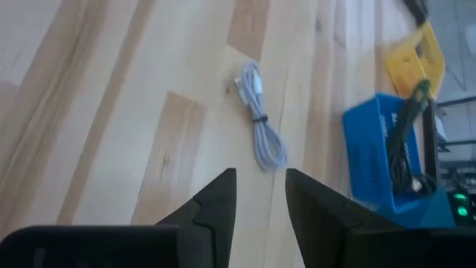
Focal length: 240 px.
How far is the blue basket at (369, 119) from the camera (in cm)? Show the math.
True span ≈ 14.1 cm
Edges: (367, 100), (392, 210)
Span in pixels = √((392 - 367)² + (210 - 100)²) = 113 px
Depth = focal length · true span / span in pixels = 240 · 14.1 / 113 = 29.9 cm
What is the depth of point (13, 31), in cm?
14.9
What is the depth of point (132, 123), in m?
0.183
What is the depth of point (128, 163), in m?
0.177
